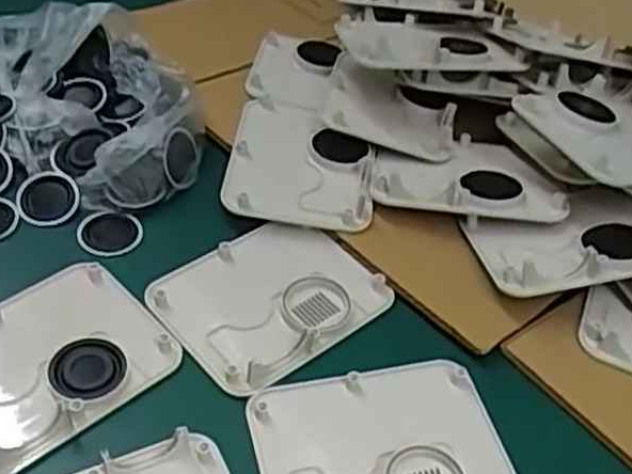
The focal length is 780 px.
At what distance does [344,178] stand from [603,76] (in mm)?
198

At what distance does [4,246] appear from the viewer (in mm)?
480

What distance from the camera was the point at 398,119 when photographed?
571 mm

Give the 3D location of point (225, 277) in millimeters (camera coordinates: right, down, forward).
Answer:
(-55, 24, 470)

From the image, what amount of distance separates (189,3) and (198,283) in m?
0.320

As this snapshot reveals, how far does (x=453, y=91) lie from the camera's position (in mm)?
565

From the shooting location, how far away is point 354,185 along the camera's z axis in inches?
20.37

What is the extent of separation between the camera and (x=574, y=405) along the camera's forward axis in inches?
16.78

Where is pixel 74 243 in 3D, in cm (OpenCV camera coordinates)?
(-15.1, 0.5, 48.6)

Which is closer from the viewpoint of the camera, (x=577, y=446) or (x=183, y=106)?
(x=577, y=446)

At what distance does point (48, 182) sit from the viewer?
50.6cm

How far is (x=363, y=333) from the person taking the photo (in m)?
0.450

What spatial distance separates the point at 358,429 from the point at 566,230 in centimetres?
18.9

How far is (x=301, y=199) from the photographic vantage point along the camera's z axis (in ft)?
1.655

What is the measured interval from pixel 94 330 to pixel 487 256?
0.790 ft

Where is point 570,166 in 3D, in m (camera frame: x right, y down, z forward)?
(0.164, -0.045, 0.508)

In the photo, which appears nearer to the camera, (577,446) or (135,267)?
(577,446)

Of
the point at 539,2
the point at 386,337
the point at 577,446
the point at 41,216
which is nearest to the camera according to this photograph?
the point at 577,446

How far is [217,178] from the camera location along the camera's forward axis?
52.0cm

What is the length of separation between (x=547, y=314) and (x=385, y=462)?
0.150 m

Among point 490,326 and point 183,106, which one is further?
point 183,106

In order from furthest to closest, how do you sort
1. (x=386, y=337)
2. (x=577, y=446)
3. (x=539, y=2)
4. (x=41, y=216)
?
(x=539, y=2)
(x=41, y=216)
(x=386, y=337)
(x=577, y=446)

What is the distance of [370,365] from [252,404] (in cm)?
7.4
